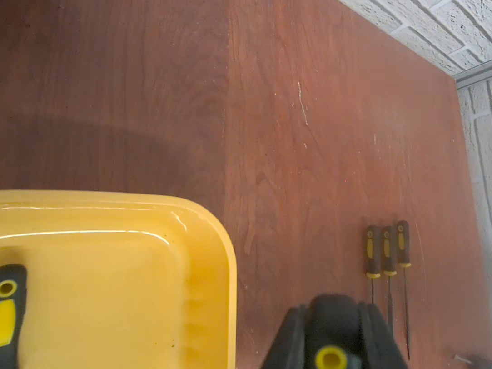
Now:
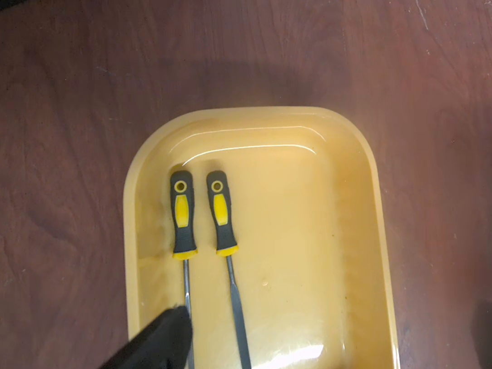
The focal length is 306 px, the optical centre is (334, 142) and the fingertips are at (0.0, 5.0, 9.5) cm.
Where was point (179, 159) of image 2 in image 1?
out of view
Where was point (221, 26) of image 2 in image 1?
[70, 78]
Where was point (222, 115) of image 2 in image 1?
[36, 197]
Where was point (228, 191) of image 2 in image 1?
[24, 295]
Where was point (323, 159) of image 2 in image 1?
[177, 251]
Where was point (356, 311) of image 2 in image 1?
out of view
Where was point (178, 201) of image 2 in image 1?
out of view
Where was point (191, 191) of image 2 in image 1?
out of view
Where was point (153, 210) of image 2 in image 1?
out of view
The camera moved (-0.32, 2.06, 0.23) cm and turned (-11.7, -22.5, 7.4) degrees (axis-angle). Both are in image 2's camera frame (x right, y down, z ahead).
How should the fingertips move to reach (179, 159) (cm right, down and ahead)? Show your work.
In image 1: out of view, so can't triangulate
Depth by eye ~ 24.1 cm
Right of the camera = (x - centre x) * depth / focal length = (179 - 334) * 24.1 / 306 = -12.2 cm
Down from the camera = (y - centre y) * depth / focal length = (159 - 142) * 24.1 / 306 = 1.3 cm
Offset = (right, down, depth) - fingertips = (-12.2, 1.3, 24.1) - (0.0, 5.0, 9.5) = (-12.2, -3.7, 14.6) cm
Between the fingers? no
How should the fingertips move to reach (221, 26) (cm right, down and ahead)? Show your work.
In image 1: (70, 78)
Lens distortion: small, but non-square pixels can throw off triangulation
Depth by eye ~ 27.4 cm
Right of the camera ~ -10.2 cm
Down from the camera ~ -9.8 cm
Offset = (right, down, depth) - fingertips = (-10.2, -9.8, 27.4) - (0.0, 5.0, 9.5) = (-10.2, -14.8, 17.9) cm
Between the fingers? no
